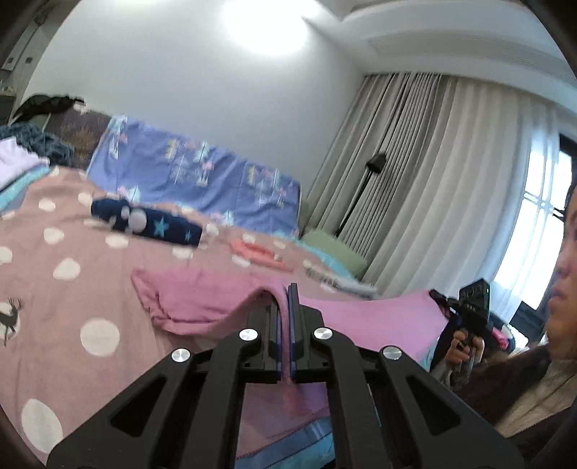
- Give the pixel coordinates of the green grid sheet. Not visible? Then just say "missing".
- missing
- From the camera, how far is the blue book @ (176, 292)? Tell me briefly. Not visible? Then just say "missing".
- missing
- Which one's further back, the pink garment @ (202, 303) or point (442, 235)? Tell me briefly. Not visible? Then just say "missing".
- Point (442, 235) is further.
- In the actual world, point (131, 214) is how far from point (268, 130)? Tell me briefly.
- Approximately 53.1 inches.
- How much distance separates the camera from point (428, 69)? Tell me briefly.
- Roughly 47.2 inches.
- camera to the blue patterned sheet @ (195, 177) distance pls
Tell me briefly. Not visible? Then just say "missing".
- Depth: 48.1 inches.
